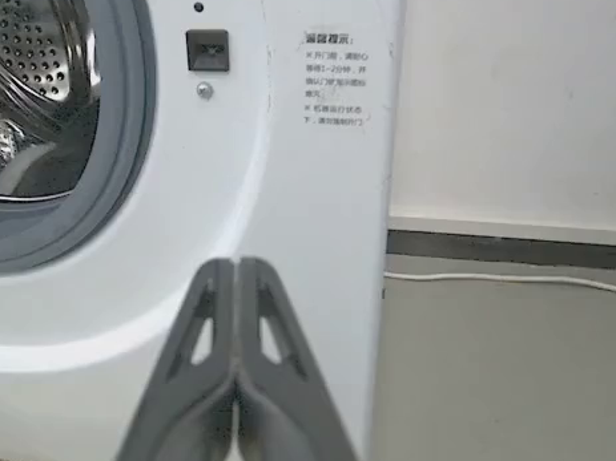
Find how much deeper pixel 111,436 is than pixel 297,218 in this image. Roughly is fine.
12 centimeters.
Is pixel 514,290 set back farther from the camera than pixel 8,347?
Yes.
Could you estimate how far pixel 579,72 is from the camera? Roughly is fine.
92 centimeters.
